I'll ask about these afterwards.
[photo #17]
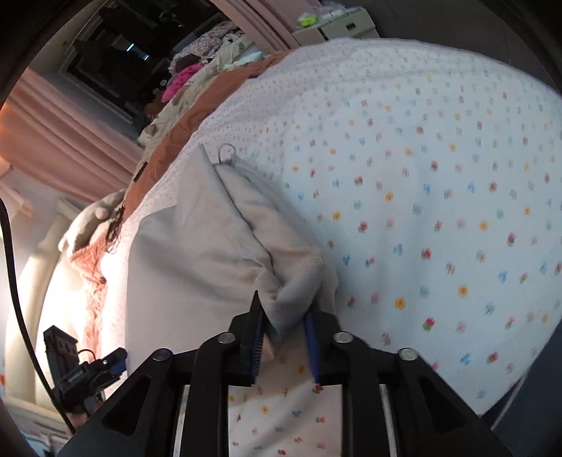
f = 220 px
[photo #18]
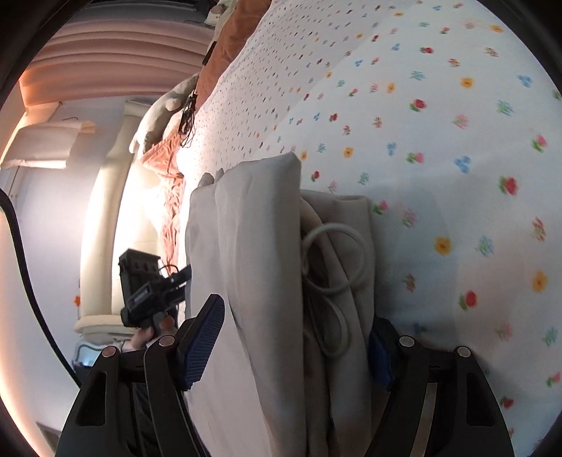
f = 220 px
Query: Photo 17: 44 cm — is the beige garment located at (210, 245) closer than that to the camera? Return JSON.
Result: {"result": true}
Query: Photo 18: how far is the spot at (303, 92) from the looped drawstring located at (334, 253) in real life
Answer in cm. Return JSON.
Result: {"result_cm": 14.5}
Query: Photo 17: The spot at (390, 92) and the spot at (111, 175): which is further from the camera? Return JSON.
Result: {"result": "spot at (111, 175)"}
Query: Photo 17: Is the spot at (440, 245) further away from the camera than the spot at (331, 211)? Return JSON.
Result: {"result": false}
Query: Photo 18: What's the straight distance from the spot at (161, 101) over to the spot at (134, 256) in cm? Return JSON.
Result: {"result_cm": 114.2}
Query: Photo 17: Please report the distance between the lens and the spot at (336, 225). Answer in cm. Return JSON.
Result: {"result_cm": 16.7}
